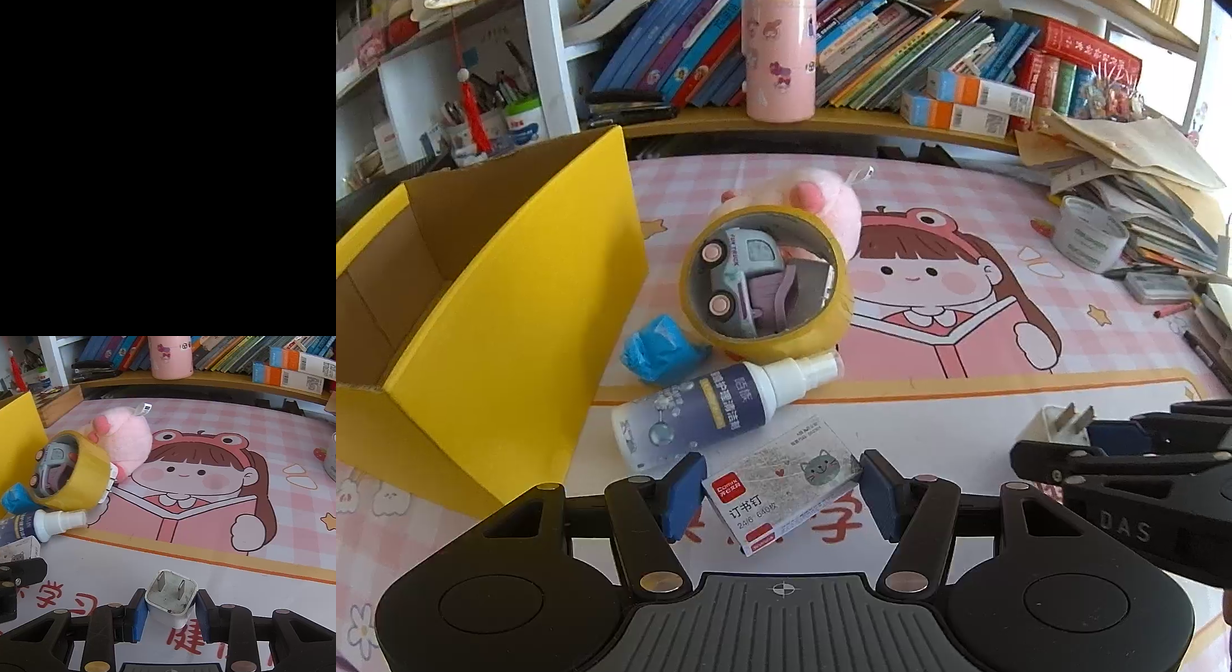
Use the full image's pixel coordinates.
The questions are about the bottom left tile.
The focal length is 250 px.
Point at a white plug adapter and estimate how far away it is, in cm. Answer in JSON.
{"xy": [171, 601], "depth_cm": 13.0}
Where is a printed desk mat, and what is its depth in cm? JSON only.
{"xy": [296, 581], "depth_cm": 18.5}
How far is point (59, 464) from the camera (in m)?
0.219
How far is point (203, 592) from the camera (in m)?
0.126
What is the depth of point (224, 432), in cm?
34.3
